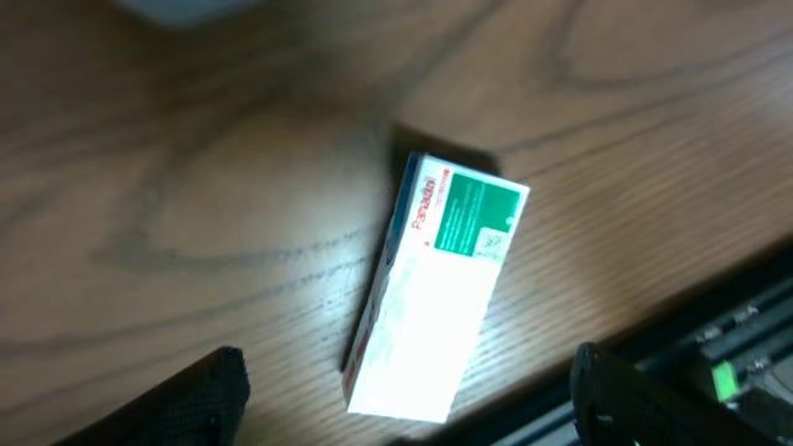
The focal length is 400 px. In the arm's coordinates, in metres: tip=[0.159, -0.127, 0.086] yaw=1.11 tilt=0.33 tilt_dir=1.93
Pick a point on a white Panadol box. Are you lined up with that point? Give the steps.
White Panadol box: at (459, 209)
Spot straight below the gripper: (349, 250)
Gap right in the picture ≈ 0.044 m
Gap up in the picture ≈ 0.023 m
Picture right, in the arm's axes = (cos(yaw), sin(yaw)) = (cos(1.11), sin(1.11)) = (0.445, 0.896)
Picture up, in the arm's axes = (-sin(yaw), cos(yaw)) = (-0.896, 0.445)
Move = gap right * picture right + gap up * picture up = 0.044 * (0.445, 0.896) + 0.023 * (-0.896, 0.445) = (-0.001, 0.050) m
New position = tip + move = (0.159, -0.127) + (-0.001, 0.050) = (0.158, -0.077) m
Distance to move = sqrt((-0.001)^2 + 0.050^2) = 0.050 m
Lined up (within 0.02 m)? 0.050 >= 0.02, so no
